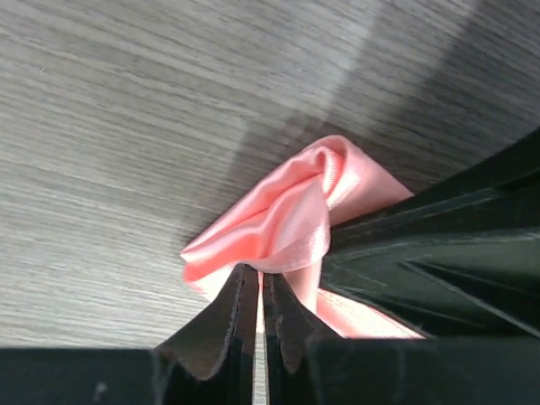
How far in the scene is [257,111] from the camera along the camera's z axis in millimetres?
147

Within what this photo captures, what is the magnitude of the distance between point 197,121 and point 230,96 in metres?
0.014

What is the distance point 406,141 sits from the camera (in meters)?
0.165

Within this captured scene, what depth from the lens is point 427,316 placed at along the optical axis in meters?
0.148

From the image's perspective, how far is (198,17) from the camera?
13.0cm

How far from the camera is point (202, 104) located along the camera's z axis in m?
0.142

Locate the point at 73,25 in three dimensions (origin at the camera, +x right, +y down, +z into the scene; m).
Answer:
(-0.055, -0.049, 0.124)

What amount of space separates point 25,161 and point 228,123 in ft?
0.216

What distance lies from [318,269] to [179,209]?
5.4 centimetres

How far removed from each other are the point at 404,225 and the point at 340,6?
0.070 meters

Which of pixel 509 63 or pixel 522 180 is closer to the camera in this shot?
pixel 522 180

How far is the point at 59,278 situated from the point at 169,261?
0.041 meters

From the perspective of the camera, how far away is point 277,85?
144 millimetres

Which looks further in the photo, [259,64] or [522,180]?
[259,64]

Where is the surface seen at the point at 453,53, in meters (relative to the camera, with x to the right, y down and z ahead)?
(0.063, -0.051, 0.152)

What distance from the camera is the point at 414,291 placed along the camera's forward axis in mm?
143

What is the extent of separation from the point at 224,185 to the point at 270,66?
0.143ft

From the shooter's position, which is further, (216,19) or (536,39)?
(536,39)

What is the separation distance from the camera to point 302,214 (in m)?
0.143

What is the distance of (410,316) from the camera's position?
0.485 ft

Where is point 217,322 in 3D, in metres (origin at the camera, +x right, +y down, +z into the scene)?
(-0.011, 0.026, 0.094)
